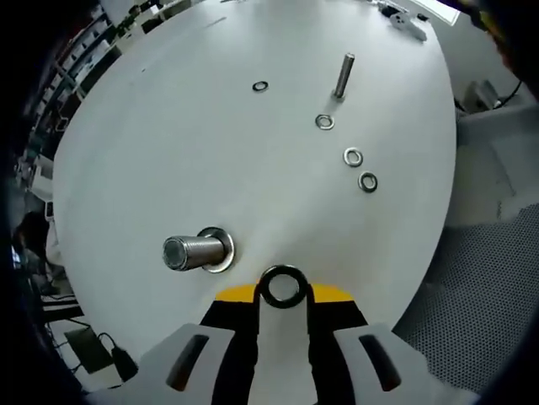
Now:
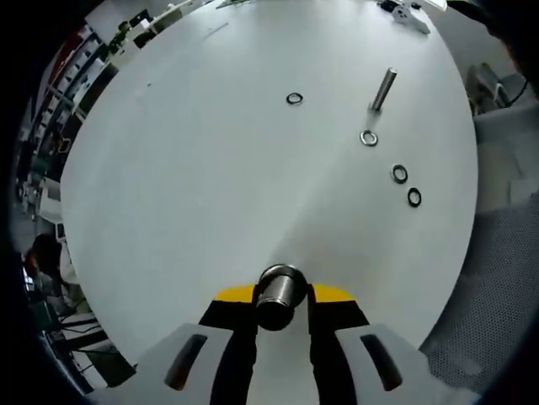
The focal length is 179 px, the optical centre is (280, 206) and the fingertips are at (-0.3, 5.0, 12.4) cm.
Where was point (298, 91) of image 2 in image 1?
[266, 79]
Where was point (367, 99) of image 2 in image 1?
[333, 88]
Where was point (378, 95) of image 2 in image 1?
[339, 82]
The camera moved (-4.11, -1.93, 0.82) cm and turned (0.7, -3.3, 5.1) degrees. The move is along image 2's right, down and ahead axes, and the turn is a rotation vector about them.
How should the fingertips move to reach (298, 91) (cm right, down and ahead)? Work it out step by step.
In image 1: (266, 79)
Lens distortion: too large to triangulate
Estimated depth ≈ 17.4 cm
Right of the camera ≈ 2.1 cm
Down from the camera ≈ -13.2 cm
Offset = (right, down, depth) − fingertips = (2.1, -13.2, 17.4) − (-0.3, 5.0, 12.4) = (2.4, -18.2, 5.0) cm
Between the fingers? no
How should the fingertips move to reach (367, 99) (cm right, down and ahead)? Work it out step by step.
In image 1: (333, 88)
Lens distortion: too large to triangulate
Estimated depth ≈ 16.2 cm
Right of the camera ≈ 10.1 cm
Down from the camera ≈ -12.4 cm
Offset = (right, down, depth) − fingertips = (10.1, -12.4, 16.2) − (-0.3, 5.0, 12.4) = (10.4, -17.4, 3.8) cm
Between the fingers? no
